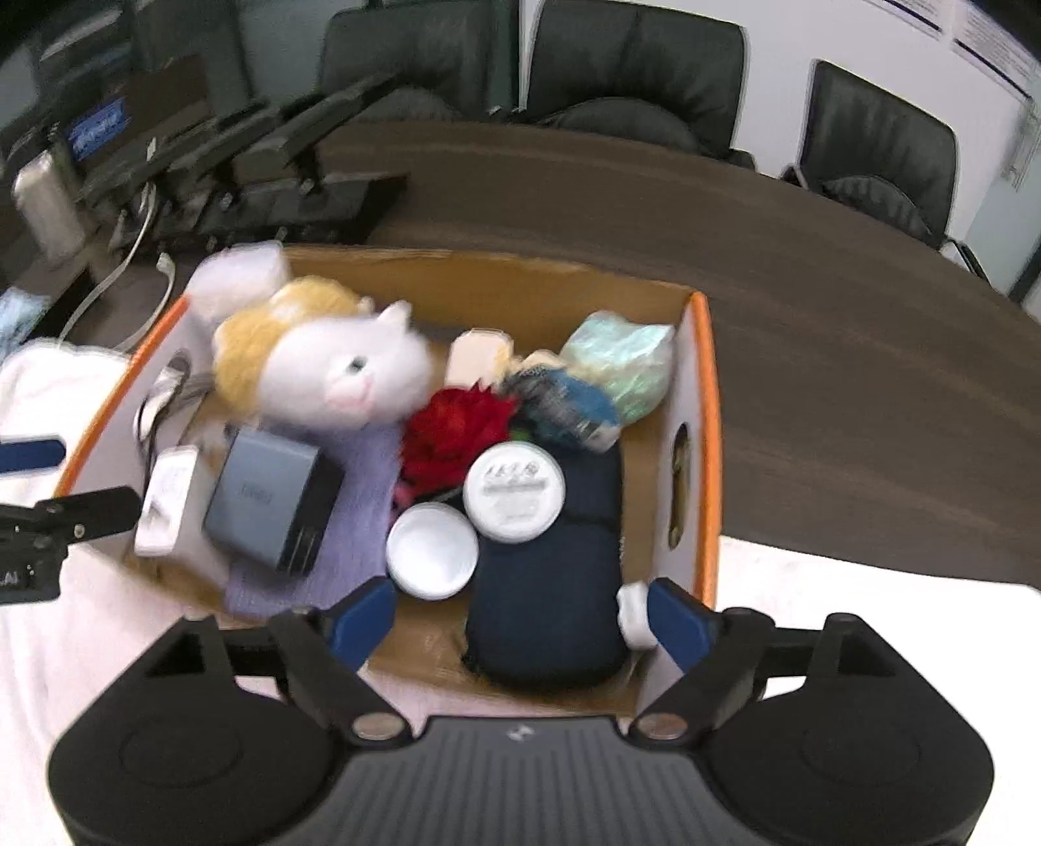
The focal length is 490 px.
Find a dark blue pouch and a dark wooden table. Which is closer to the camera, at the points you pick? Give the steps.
Dark blue pouch: pixel (554, 586), depth ≈ 19.5 cm
Dark wooden table: pixel (846, 365), depth ≈ 32.4 cm
Depths: 19.5 < 32.4
Closer to the camera: dark blue pouch
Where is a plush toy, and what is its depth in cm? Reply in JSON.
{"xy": [339, 371], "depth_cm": 18.9}
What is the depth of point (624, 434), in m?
0.273
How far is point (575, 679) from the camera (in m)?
0.179
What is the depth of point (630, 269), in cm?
37.2
